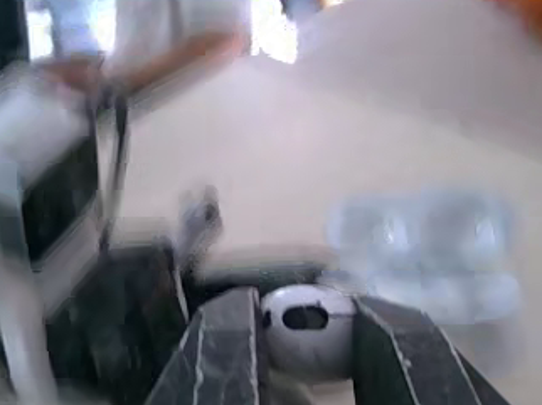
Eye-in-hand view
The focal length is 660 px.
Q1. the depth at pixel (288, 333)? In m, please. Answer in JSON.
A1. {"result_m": 0.091}

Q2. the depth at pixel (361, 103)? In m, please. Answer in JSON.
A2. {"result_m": 0.516}

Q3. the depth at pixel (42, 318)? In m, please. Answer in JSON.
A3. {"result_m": 0.211}

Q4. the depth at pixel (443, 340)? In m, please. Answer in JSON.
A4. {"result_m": 0.078}

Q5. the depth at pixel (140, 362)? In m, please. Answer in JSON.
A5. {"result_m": 0.215}

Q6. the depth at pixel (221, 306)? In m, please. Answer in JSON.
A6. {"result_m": 0.087}

